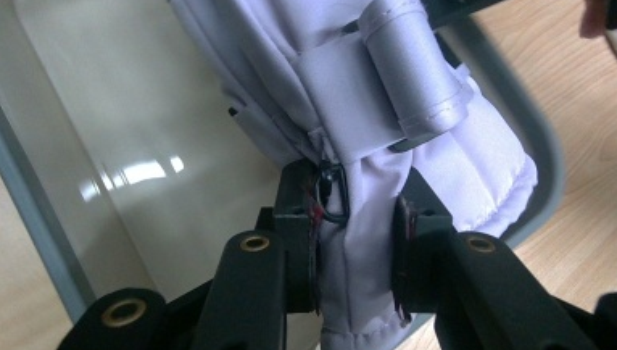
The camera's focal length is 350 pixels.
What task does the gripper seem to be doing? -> Grasping and handling a fabric item
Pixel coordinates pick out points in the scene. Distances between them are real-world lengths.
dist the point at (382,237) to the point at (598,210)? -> 27.5 centimeters
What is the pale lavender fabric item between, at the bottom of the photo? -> It is between the two black jaws of the gripper.
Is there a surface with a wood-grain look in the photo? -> Yes, a light surface with a wood-grain look is visible around the edges.
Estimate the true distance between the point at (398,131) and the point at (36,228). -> 10.0 centimeters
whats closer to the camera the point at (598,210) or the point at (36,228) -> the point at (36,228)
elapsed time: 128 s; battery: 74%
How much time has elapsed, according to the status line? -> The elapsed time is 128 s.
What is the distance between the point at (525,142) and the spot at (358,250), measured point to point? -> 12.3 centimeters
